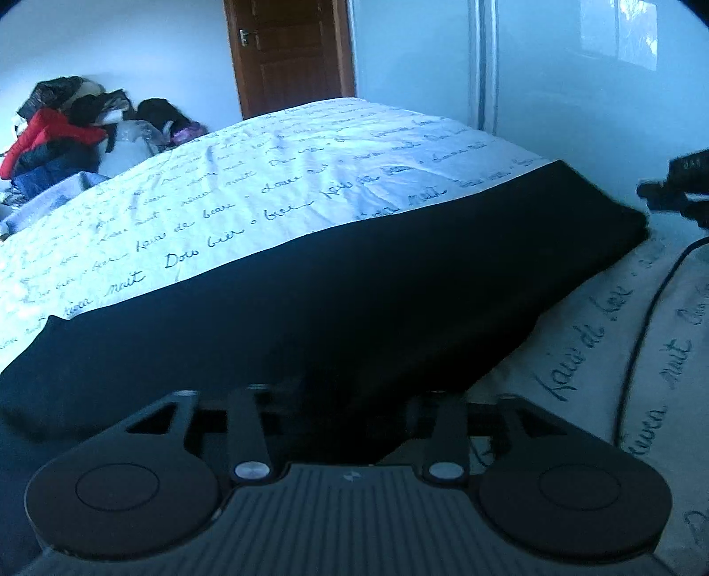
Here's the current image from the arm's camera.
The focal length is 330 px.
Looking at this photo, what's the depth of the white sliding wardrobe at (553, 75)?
51.4 cm
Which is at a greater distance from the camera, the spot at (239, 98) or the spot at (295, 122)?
The spot at (239, 98)
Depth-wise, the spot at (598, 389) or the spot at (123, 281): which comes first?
The spot at (598, 389)
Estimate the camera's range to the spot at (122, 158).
152.8 cm
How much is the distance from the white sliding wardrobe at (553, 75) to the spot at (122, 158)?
214.0 cm
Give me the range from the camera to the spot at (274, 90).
219.5 cm
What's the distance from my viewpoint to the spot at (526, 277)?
18.2 cm
